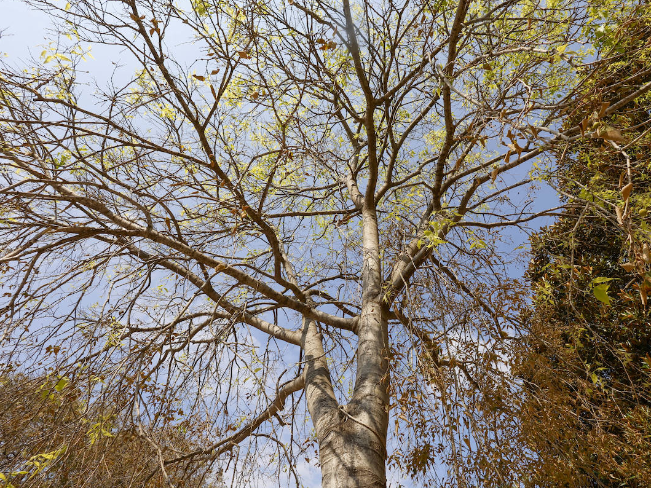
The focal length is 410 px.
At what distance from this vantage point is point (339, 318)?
4294mm

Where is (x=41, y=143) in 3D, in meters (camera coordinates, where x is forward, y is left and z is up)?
(2.96, 1.92, 0.68)

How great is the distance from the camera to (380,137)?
5568 millimetres

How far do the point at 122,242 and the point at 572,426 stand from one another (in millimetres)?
4133

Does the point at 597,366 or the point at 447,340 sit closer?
the point at 447,340

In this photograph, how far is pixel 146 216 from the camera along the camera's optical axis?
124 inches

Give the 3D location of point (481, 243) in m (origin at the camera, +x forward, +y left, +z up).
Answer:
(3.25, -1.28, 0.00)

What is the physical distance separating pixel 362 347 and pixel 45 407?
2683 millimetres

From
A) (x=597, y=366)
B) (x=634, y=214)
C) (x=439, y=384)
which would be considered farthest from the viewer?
(x=597, y=366)

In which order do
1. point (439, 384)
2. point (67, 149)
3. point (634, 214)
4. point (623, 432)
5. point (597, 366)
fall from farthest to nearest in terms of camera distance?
point (597, 366) > point (623, 432) > point (67, 149) > point (439, 384) > point (634, 214)

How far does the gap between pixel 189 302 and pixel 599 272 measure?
5146mm

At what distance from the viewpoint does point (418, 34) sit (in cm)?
376

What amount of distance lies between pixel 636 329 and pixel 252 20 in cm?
541

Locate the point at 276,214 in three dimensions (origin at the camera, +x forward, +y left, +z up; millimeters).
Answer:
(5274, 609, 373)

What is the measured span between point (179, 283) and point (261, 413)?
1496mm

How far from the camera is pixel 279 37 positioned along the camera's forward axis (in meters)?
4.12

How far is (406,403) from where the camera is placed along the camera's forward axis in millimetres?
2590

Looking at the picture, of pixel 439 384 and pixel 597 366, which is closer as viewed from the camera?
pixel 439 384

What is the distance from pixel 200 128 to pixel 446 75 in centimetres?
201

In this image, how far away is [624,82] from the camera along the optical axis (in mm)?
2276

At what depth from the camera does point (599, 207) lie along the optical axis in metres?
1.78

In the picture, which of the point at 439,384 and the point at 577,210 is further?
the point at 577,210

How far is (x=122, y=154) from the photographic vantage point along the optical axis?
14.6 feet
